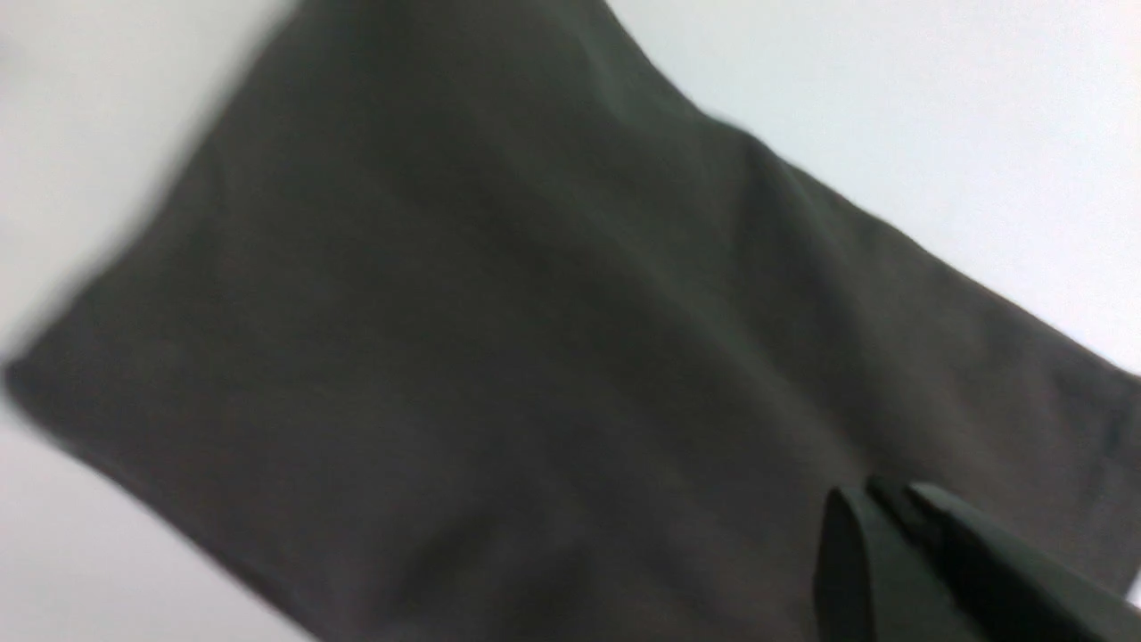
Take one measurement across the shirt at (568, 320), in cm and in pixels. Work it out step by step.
Actual span ≈ 36.0 cm
Endpoints: (53, 320), (1038, 320)
Span in pixels = 1038 − 53 = 985 px
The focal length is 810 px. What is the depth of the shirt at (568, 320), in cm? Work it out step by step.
Depth = focal length × actual span / span in pixels = 810 × 36.0 / 985 = 29.6 cm
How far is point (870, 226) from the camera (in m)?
0.311
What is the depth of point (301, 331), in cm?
28.7
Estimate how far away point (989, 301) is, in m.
0.307
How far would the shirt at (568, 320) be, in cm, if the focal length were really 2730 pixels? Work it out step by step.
Depth = focal length × actual span / span in pixels = 2730 × 36.0 / 985 = 99.8 cm
